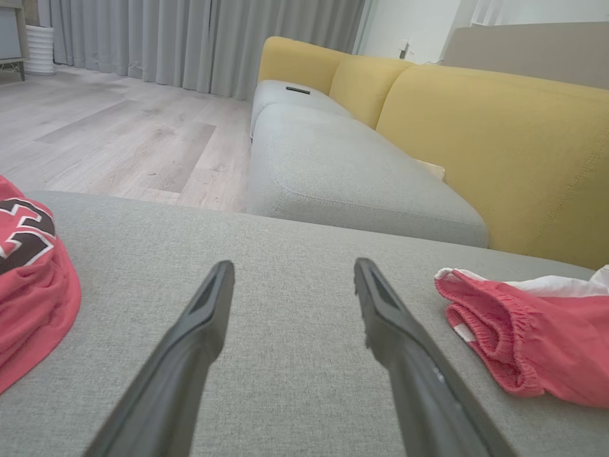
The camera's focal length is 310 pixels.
Of the two, the spot at pixel (68,254) and the spot at pixel (525,170), the farther is the spot at pixel (525,170).
In the real scene, the spot at pixel (68,254) and the spot at pixel (525,170) are separated by 89.6 centimeters, point to point.
Along the viewing axis, the spot at pixel (130,72) lies beyond the spot at pixel (91,284) by 298.5 centimeters.
Relative to the camera, the spot at pixel (223,137) is deeper than the spot at pixel (235,329) by 182.1 centimeters.
